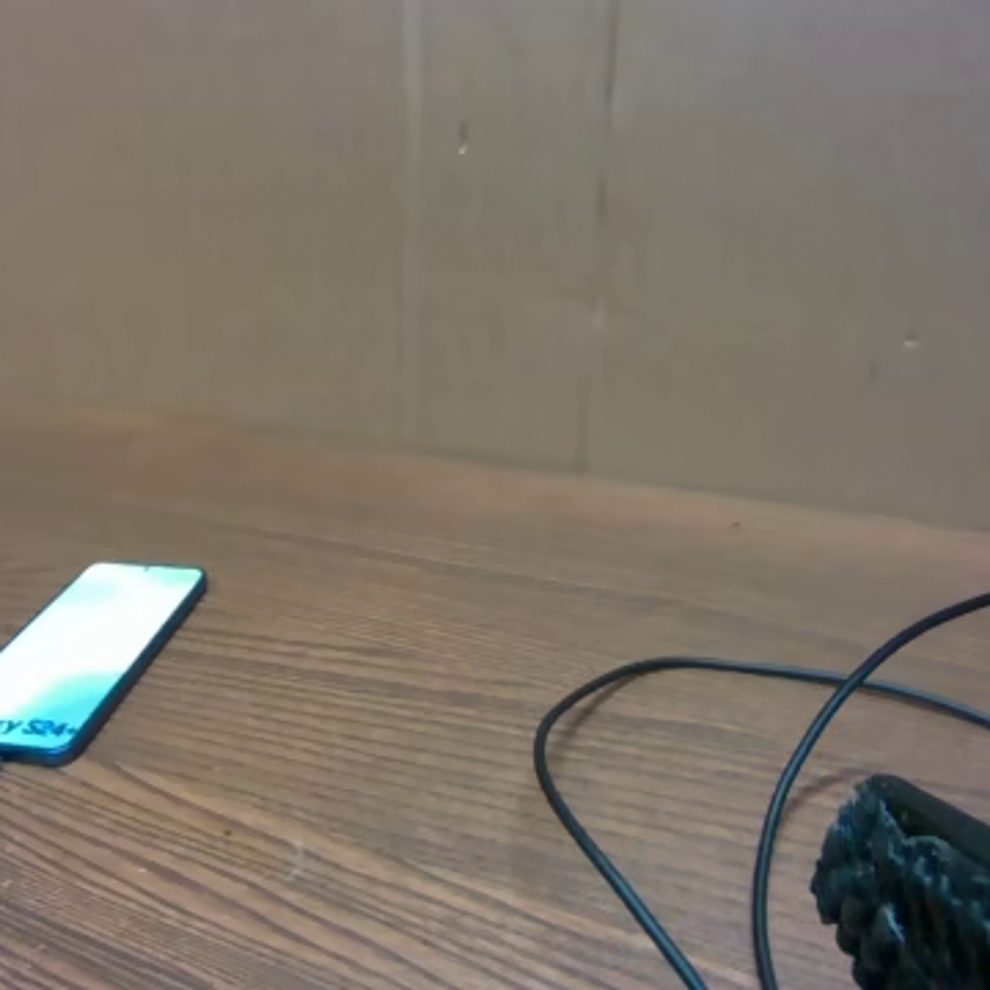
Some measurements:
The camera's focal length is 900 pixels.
- How deep is the phone relative to the fingertips, in the gripper's pointing direction, in inches? Leave out the unit.
= 9.8
- Should you shift left or right to be lined up with the phone?
= left
